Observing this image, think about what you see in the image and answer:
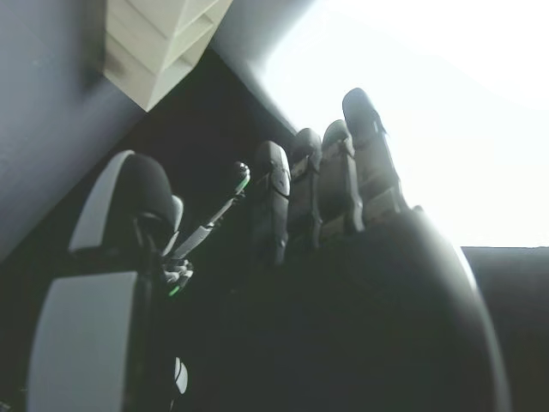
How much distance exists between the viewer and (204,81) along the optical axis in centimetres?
72.7

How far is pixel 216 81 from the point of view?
727mm
